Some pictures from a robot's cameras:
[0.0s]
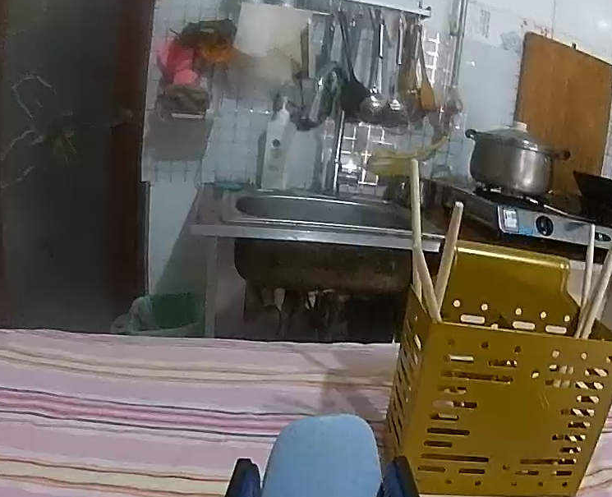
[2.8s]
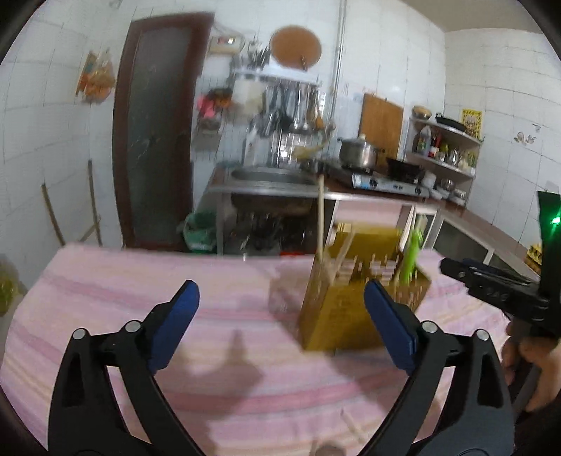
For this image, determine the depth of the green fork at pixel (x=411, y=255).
0.26 meters

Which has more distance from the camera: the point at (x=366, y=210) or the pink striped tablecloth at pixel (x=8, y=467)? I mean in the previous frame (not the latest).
The point at (x=366, y=210)

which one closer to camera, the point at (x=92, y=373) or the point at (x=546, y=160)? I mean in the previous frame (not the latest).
The point at (x=92, y=373)

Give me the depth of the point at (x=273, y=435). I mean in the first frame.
0.36 meters

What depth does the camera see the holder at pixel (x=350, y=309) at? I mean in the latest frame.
0.22 meters

